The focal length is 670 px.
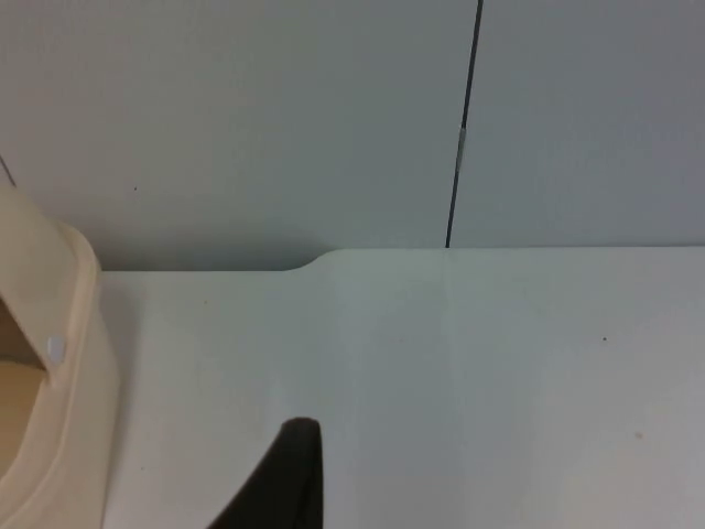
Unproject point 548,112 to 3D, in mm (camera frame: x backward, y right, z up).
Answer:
(-526, 153, 133)

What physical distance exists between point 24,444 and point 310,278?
12.56 inches

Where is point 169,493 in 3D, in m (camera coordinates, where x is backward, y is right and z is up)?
(-0.509, -0.137, -0.158)

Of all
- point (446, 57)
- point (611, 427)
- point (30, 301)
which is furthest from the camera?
point (611, 427)

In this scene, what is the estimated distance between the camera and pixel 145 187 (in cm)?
60.4

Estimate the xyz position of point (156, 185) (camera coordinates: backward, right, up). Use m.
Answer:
(-0.601, -0.173, 0.088)

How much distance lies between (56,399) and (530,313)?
0.401m

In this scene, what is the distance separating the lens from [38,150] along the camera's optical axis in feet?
1.868

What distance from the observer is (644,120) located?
532 mm

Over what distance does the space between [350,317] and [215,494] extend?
0.642ft

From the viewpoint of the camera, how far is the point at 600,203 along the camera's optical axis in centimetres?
61.3

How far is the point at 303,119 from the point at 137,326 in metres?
0.245

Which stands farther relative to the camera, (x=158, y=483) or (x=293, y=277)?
(x=293, y=277)

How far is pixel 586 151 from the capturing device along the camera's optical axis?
560 mm

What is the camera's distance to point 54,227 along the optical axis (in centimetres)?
47.0

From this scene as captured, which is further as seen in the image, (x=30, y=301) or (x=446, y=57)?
(x=446, y=57)

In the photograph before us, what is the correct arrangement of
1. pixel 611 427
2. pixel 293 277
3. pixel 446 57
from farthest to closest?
pixel 293 277
pixel 611 427
pixel 446 57

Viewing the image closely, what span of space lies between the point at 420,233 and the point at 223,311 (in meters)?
0.202

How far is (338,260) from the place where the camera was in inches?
26.20

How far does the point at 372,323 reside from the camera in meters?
0.611

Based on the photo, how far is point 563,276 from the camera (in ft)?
2.114

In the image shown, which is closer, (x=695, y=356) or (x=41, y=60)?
(x=41, y=60)

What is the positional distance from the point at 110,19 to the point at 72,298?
0.193 metres
